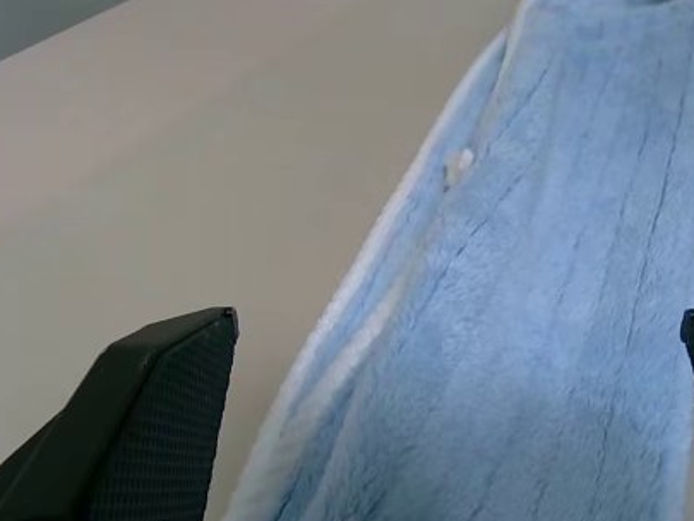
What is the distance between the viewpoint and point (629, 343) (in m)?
0.176

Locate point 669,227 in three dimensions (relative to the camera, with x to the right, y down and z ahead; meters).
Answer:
(0.100, -0.010, 0.204)

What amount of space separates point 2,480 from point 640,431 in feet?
0.462

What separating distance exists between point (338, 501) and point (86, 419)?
0.311 feet

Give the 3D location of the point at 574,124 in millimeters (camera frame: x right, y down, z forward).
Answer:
(85, -51, 248)

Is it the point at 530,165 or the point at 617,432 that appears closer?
the point at 617,432

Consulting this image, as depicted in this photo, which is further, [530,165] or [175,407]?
[530,165]

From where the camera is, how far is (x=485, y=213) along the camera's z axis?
21.4 centimetres

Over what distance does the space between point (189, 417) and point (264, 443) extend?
0.088 meters

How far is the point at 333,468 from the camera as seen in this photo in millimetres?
158

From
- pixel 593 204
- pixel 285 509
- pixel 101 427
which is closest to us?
pixel 101 427

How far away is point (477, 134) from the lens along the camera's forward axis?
9.87 inches

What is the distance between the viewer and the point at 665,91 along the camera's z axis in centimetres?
25.7

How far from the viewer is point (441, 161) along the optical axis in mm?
244

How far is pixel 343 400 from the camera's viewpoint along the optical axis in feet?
0.569

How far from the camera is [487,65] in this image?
28.6 centimetres

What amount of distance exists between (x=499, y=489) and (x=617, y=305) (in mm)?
67

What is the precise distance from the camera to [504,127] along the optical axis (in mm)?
246

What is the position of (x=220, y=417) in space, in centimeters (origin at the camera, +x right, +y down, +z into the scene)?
(-1.8, 2.2, 9.6)

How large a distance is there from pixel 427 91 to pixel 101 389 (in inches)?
9.60

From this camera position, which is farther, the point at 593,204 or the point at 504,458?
the point at 593,204

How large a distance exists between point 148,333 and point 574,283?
0.457 feet

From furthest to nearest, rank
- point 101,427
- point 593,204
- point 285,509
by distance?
point 593,204 > point 285,509 > point 101,427
